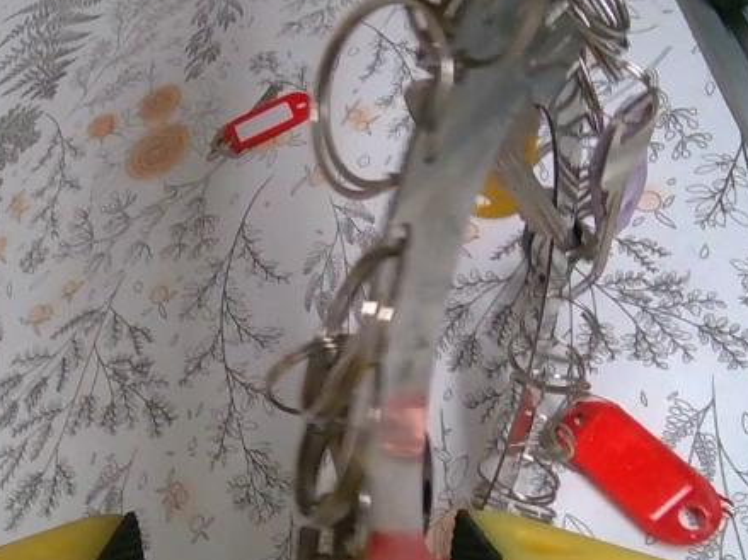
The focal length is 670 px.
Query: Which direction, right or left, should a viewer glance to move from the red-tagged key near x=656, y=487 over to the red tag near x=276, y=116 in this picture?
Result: Left.
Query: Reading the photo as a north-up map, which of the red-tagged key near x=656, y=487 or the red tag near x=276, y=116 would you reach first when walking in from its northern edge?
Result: The red tag.
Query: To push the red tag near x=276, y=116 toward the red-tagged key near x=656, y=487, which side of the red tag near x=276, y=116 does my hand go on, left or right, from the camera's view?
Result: Left.
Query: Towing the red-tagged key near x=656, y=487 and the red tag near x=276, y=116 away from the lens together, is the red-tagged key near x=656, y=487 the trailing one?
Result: Yes.
